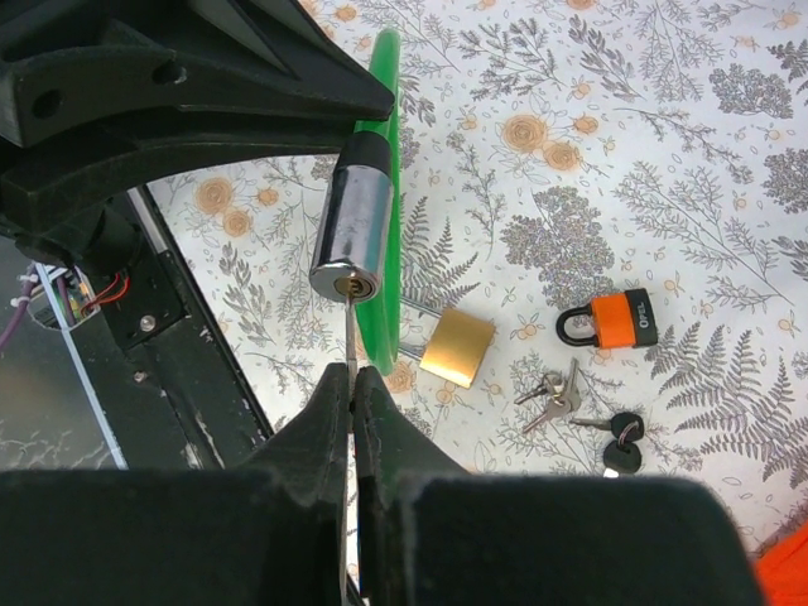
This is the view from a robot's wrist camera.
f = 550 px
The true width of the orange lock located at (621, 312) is 1.6 inches.
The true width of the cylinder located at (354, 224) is 0.8 inches.
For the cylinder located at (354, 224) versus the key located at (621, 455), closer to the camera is the cylinder.
